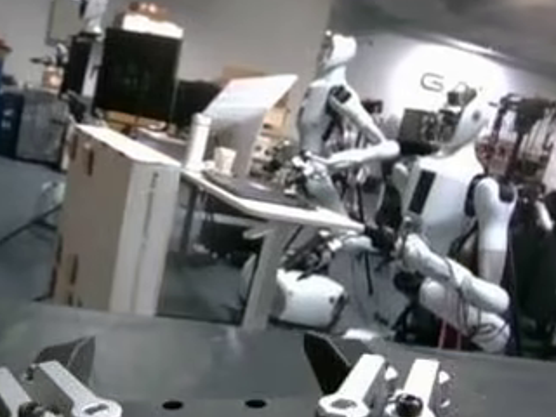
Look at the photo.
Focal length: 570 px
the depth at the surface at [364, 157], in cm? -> 293.2 centimetres
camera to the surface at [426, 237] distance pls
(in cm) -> 220.7 centimetres
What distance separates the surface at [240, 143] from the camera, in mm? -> 2647 millimetres
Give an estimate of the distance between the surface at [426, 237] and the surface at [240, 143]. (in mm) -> 929 millimetres
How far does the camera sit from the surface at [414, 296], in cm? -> 227.7 centimetres
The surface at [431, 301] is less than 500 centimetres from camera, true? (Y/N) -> Y
